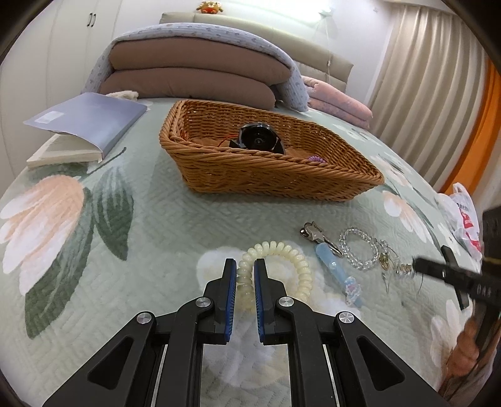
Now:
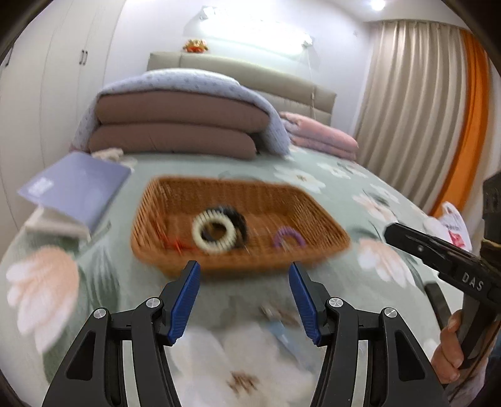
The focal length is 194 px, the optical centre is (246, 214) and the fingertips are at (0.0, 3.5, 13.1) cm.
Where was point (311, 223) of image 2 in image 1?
[341, 160]
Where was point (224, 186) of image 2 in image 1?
[253, 113]
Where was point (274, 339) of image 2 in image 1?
[319, 265]
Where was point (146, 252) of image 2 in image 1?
[180, 142]
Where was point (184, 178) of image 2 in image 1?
[211, 102]
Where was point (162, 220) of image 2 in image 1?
[187, 137]
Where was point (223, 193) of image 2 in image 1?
[252, 119]
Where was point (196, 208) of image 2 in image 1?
[223, 133]
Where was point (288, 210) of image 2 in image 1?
[316, 148]
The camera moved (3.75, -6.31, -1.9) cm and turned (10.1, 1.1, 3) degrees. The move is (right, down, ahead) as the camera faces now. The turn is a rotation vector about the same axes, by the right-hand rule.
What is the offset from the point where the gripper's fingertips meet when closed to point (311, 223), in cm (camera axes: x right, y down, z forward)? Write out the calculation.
In image 1: (341, 160)
Lens distortion: too large to triangulate
Depth ~ 32.9 cm
Right of the camera ~ 11.4 cm
Down from the camera ~ 1.7 cm
Offset = (right, down, depth) - fingertips = (11.4, 1.7, 32.9) - (0.0, 3.5, 13.1) = (11.4, -1.8, 19.8) cm
Is that point where the fingertips would close? no
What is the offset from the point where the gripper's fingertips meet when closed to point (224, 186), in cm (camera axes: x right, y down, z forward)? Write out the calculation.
In image 1: (253, 113)
Lens distortion: too large to triangulate
Depth ~ 33.2 cm
Right of the camera = (x - centre x) * depth / focal length = (224 - 246) * 33.2 / 194 = -3.8 cm
Down from the camera = (y - centre y) * depth / focal length = (186 - 214) * 33.2 / 194 = -4.8 cm
Offset = (right, down, depth) - fingertips = (-3.8, -4.8, 33.2) - (0.0, 3.5, 13.1) = (-3.8, -8.3, 20.1) cm
Is that point where the fingertips would close? no
